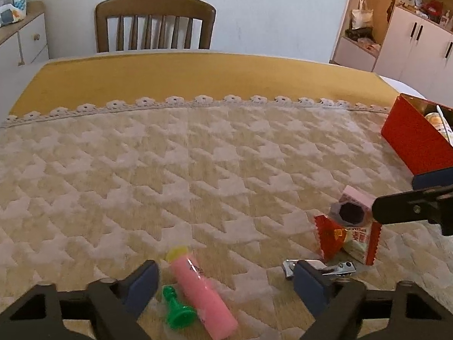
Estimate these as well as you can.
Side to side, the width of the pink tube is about 16 mm.
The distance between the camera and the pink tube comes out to 145 mm.
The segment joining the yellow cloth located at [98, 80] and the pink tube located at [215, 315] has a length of 340 mm.
